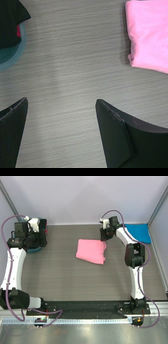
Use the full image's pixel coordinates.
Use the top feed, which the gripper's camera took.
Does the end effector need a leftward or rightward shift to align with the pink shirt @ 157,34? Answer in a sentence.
I'm going with right.
